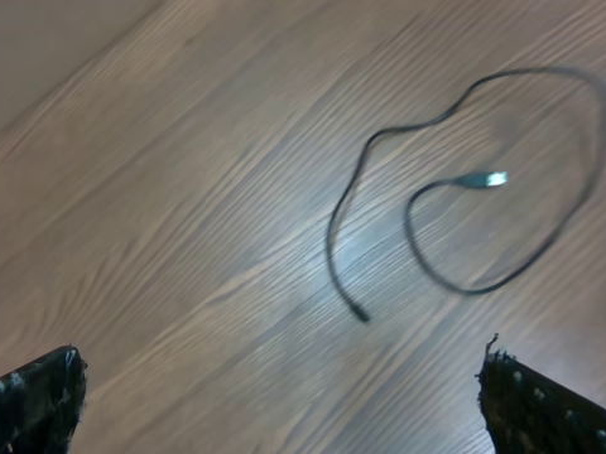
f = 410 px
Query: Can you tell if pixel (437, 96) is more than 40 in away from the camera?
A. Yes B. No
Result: B
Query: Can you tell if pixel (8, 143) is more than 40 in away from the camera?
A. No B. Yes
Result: A
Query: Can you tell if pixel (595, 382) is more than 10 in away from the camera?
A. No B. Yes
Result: B
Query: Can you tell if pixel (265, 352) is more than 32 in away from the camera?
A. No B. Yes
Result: A
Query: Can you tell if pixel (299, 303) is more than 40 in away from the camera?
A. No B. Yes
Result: A
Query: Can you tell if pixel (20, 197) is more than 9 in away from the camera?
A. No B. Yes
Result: B
